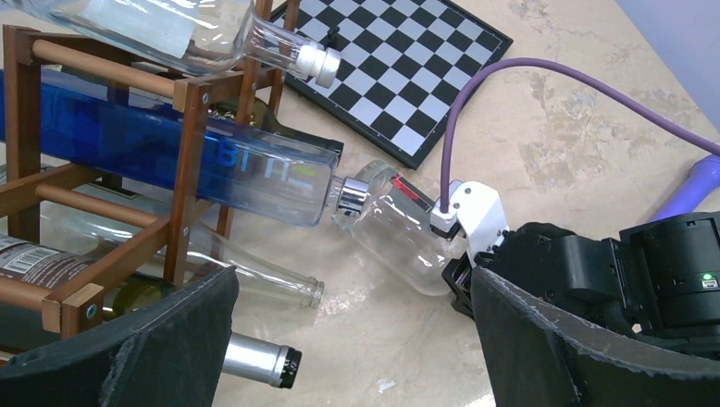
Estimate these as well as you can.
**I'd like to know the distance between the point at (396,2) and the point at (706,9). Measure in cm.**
52.8

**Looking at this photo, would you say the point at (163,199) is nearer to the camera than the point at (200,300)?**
no

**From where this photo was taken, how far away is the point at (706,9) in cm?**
65.0

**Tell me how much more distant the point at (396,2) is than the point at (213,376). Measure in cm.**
52.2

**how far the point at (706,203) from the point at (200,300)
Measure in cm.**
75.8

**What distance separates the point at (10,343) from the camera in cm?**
25.8

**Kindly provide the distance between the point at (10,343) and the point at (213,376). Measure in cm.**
22.2

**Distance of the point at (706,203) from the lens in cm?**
59.3

